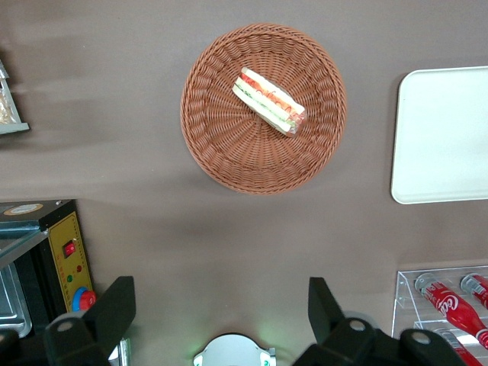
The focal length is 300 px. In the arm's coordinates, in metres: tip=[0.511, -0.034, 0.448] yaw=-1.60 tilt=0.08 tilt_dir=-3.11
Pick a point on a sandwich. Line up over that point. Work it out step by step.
Sandwich: at (268, 101)
Spot straight below the gripper: (237, 159)
Gap right in the image: about 0.054 m
Gap up in the image: about 0.107 m
Image right, in the arm's axes = (cos(yaw), sin(yaw)) = (cos(-1.60), sin(-1.60)) = (-0.029, -1.000)
Image up, in the arm's axes = (-sin(yaw), cos(yaw)) = (1.000, -0.029)
Move = gap right * image right + gap up * image up = 0.054 * (-0.029, -1.000) + 0.107 * (1.000, -0.029) = (0.105, -0.057) m
Target = tip + move = (0.511, -0.034) + (0.105, -0.057) = (0.616, -0.091) m
Distance to move = sqrt(0.105^2 + (-0.057)^2) = 0.119 m
Lined up to begin with (within 0.02 m)? 0.119 >= 0.02, so no
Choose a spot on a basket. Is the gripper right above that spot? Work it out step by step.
Basket: at (229, 152)
Spot straight below the gripper: (237, 159)
Gap right in the image: about -0.014 m
Gap up in the image: about 0.014 m
Image right, in the arm's axes = (cos(yaw), sin(yaw)) = (cos(-1.60), sin(-1.60)) = (-0.029, -1.000)
Image up, in the arm's axes = (-sin(yaw), cos(yaw)) = (1.000, -0.029)
Move = gap right * image right + gap up * image up = -0.014 * (-0.029, -1.000) + 0.014 * (1.000, -0.029) = (0.014, 0.014) m
Target = tip + move = (0.511, -0.034) + (0.014, 0.014) = (0.525, -0.020) m
Distance to move = sqrt(0.014^2 + 0.014^2) = 0.01980 m
Lined up (within 0.02 m)? 0.01980 < 0.02, so yes
